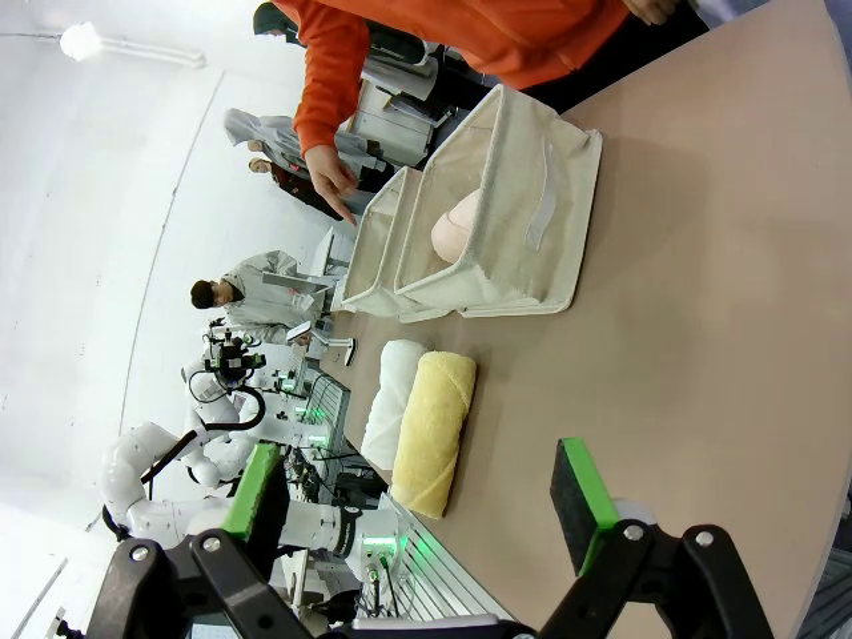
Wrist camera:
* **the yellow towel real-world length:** 21.1 cm
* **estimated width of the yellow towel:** 7.4 cm
